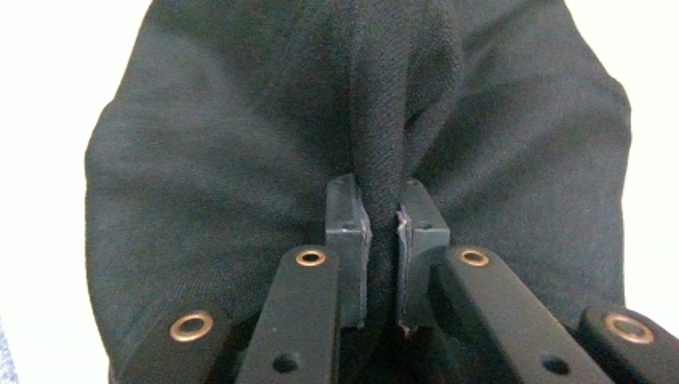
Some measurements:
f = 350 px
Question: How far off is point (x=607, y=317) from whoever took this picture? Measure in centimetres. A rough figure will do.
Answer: Depth: 6 cm.

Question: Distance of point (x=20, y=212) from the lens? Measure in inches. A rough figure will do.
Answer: Approximately 8 in.

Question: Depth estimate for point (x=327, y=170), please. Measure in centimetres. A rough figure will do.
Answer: Around 13 cm.

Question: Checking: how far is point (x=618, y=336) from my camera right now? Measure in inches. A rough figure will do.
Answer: 2 in, roughly.

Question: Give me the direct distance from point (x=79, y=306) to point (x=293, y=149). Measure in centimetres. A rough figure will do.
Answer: It's about 16 cm.

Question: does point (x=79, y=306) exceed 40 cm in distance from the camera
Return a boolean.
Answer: False

